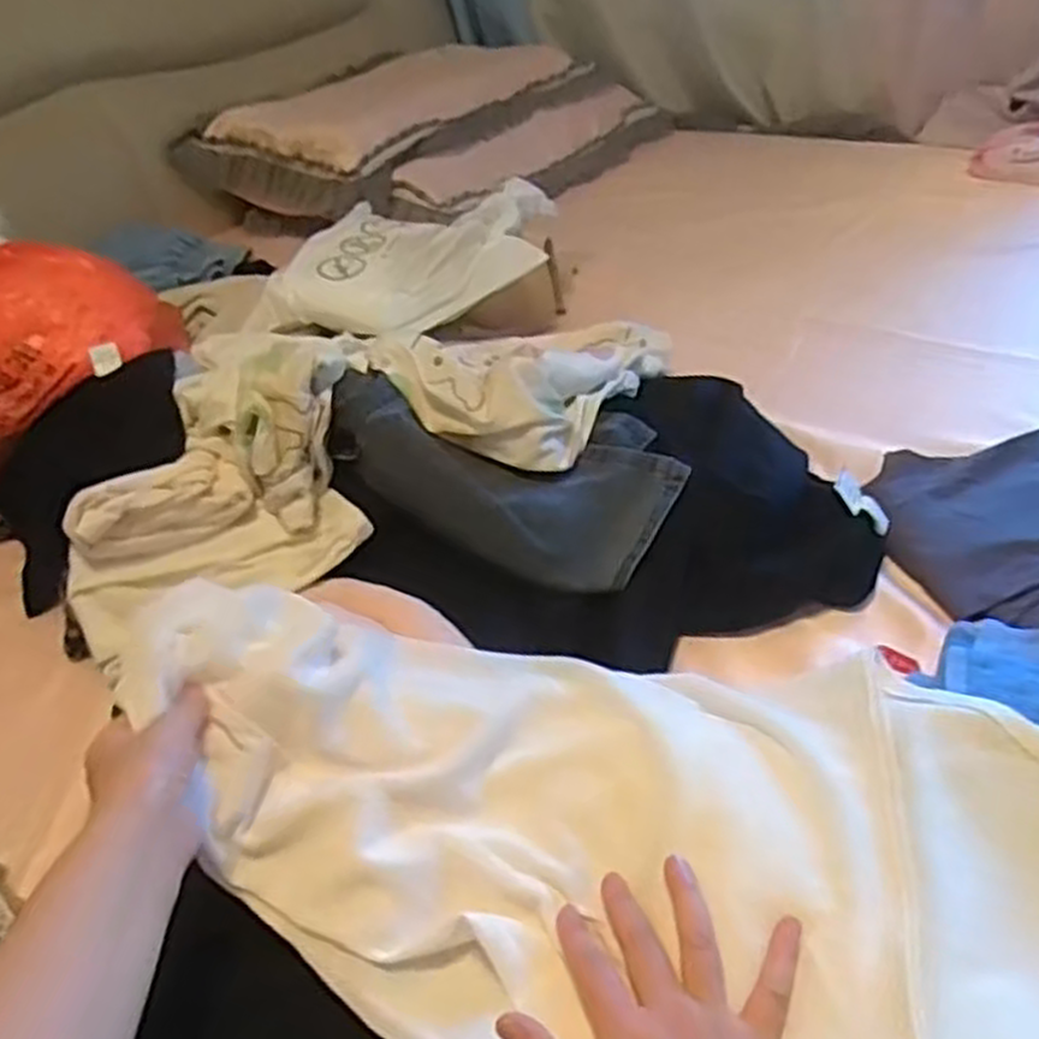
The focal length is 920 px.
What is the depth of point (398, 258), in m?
1.048
